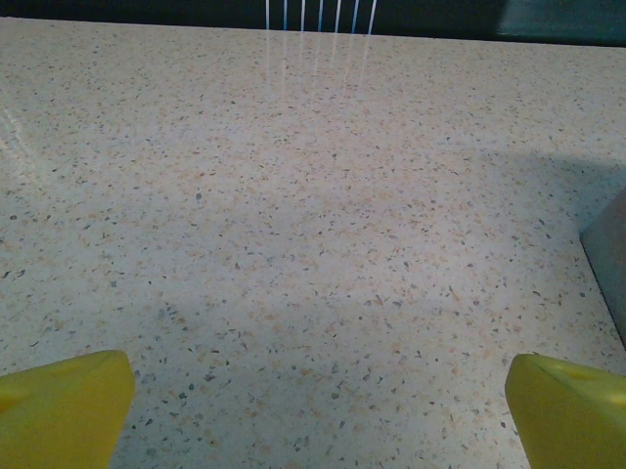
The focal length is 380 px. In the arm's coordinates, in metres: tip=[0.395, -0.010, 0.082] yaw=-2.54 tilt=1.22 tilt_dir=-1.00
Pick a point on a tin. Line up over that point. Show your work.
Tin: at (611, 259)
Spot straight below the gripper: (301, 447)
Error right in the image ≈ 0.163 m
Error up in the image ≈ 0.091 m
Image right, in the arm's axes = (cos(yaw), sin(yaw)) = (cos(-2.54), sin(-2.54)) = (-0.824, -0.566)
Image up, in the arm's axes = (-sin(yaw), cos(yaw)) = (0.566, -0.824)
Move = error right * image right + error up * image up = 0.163 * (-0.824, -0.566) + 0.091 * (0.566, -0.824) = (-0.083, -0.167) m
Goal = tip + move = (0.395, -0.010) + (-0.083, -0.167) = (0.312, -0.177) m
Length of the move = sqrt((-0.083)^2 + (-0.167)^2) = 0.186 m
Lined up to begin with (within 0.02 m)? 0.186 >= 0.02, so no
